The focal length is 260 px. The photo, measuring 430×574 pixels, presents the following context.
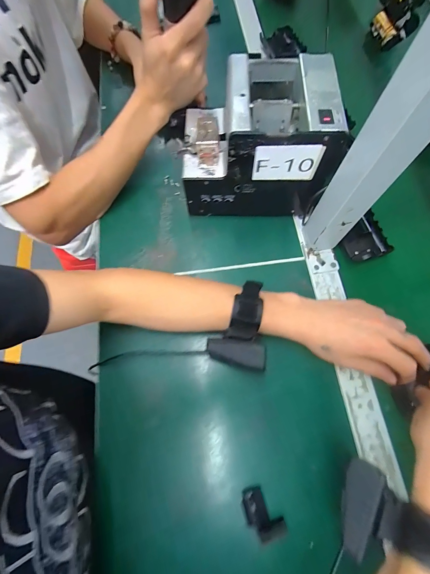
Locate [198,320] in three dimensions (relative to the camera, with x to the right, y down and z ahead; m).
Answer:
(-0.019, 0.040, 0.317)

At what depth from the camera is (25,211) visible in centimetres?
34.8

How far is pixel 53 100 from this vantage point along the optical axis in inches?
16.72

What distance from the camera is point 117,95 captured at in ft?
1.647

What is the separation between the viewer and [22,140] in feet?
1.056

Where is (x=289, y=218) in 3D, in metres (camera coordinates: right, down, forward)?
(0.113, -0.104, 0.403)

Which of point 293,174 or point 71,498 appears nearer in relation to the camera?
point 71,498

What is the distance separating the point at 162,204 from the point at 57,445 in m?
0.328

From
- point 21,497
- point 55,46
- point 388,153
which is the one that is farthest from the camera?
point 55,46

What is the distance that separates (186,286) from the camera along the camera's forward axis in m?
0.313

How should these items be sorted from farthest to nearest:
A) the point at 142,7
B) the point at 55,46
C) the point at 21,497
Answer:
the point at 55,46, the point at 142,7, the point at 21,497

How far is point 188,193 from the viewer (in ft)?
1.172

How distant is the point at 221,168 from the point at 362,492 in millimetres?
371

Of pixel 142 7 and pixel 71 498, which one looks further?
pixel 142 7

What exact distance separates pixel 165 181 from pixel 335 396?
39.5 cm

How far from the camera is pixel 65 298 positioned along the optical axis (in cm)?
26.8

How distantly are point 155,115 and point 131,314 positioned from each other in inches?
11.07

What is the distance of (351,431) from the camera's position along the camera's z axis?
1.034 feet

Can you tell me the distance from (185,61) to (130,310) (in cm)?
30.4

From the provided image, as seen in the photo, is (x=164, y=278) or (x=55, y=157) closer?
(x=164, y=278)

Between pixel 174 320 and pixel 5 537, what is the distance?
207mm

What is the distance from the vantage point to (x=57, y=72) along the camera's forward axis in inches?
16.22

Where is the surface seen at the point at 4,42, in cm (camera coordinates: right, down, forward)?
(-25.2, -29.2, 31.7)
